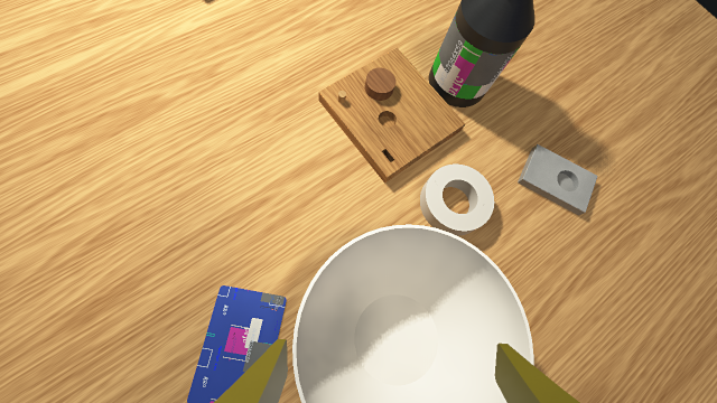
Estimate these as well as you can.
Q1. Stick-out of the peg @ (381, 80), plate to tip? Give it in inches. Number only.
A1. 0.5

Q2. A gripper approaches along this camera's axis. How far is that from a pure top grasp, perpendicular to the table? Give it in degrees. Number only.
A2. 19

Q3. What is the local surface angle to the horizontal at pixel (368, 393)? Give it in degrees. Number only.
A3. 41

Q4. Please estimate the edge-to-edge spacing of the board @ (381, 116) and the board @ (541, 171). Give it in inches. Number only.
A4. 2.8

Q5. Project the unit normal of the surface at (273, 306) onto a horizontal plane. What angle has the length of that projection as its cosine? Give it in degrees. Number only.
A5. 90

